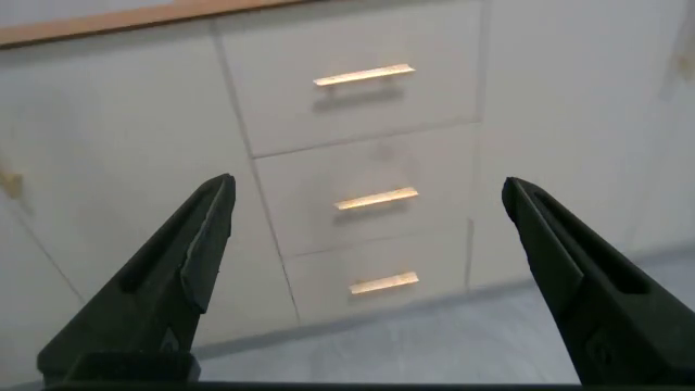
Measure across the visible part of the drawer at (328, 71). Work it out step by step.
Physical size ≈ 41.2 cm
Edge pixels: (235, 87), (478, 46)
Size in pixels = √((478 - 235)² + (87 - 46)²) = 246 px
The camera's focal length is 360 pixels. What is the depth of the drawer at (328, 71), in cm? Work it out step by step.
Depth = focal length × physical size / size in pixels = 360 × 41.2 / 246 = 60.3 cm
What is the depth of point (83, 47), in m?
0.501
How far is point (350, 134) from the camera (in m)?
0.644
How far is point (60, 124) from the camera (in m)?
0.551
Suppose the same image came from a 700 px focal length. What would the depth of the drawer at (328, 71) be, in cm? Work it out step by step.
Depth = focal length × physical size / size in pixels = 700 × 41.2 / 246 = 117.2 cm
